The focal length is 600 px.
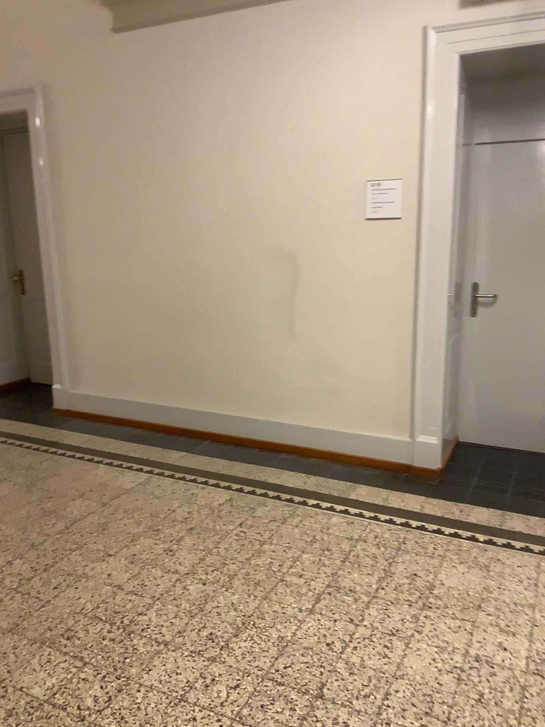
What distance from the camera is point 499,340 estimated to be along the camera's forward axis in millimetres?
3973

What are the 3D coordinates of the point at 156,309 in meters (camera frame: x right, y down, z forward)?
(-0.84, -0.33, 4.39)

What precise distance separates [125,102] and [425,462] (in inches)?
123

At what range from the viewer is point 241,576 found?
2646 millimetres

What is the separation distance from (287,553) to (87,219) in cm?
296

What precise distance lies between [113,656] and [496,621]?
1.44m

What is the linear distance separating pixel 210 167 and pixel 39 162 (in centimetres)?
153

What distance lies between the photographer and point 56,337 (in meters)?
4.89

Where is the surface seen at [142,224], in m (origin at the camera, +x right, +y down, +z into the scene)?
(-0.92, -0.93, 4.30)

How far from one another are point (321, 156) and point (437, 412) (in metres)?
1.68

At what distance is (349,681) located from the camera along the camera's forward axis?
2041 millimetres

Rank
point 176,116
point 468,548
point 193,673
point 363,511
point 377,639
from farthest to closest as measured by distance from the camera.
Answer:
point 176,116 > point 363,511 > point 468,548 > point 377,639 > point 193,673

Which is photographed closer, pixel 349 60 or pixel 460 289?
pixel 349 60

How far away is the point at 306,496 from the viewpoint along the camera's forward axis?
341 centimetres

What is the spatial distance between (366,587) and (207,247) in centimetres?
245

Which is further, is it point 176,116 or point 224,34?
point 176,116

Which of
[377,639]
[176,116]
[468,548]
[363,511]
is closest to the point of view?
[377,639]

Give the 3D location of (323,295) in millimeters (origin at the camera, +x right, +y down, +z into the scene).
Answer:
(327, -376, 3779)

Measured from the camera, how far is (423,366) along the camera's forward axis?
3.56 m

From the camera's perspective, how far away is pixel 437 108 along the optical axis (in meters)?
3.24

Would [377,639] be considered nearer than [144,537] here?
Yes

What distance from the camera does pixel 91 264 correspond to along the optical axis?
4594 millimetres

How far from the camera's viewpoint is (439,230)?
11.1ft
